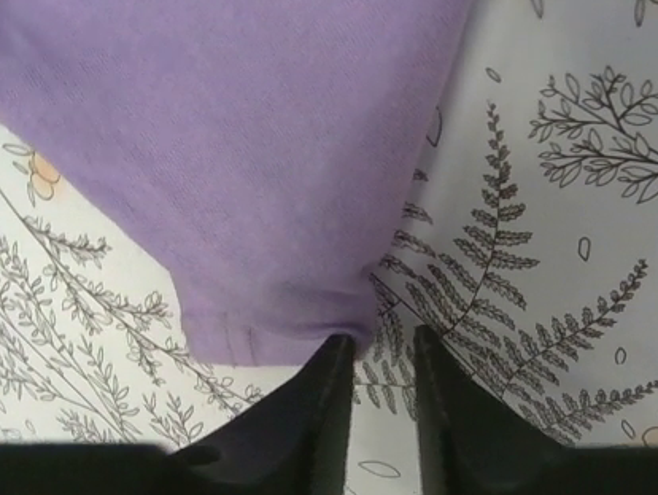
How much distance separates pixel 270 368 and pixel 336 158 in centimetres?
7.3

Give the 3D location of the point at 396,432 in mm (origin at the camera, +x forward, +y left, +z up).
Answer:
(166, -18, -50)

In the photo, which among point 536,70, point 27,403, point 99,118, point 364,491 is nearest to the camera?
point 536,70

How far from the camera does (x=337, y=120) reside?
123mm

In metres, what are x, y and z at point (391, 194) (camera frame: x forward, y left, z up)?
(0.131, -0.013, 0.011)

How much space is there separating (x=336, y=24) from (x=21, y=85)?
76mm

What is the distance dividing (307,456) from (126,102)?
0.308 feet

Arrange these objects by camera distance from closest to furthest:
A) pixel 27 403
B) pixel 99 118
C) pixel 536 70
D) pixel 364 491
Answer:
pixel 536 70
pixel 99 118
pixel 364 491
pixel 27 403

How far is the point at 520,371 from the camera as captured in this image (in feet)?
0.463

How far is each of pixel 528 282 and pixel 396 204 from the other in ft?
0.109

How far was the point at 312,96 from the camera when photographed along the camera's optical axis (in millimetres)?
123

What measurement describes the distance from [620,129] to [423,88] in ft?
0.123

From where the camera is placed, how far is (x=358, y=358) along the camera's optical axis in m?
0.160

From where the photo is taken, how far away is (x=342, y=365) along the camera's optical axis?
12.4cm

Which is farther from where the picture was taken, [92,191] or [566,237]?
[92,191]

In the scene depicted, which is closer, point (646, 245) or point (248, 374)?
point (646, 245)

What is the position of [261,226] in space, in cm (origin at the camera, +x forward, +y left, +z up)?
(13.7, 1.4, 0.4)

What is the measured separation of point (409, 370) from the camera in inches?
6.13

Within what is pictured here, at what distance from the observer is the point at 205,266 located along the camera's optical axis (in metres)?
0.148

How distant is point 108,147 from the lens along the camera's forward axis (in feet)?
0.473

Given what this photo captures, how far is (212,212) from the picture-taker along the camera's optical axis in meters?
0.141

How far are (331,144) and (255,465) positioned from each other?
0.235 feet

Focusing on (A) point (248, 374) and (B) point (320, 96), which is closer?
(B) point (320, 96)
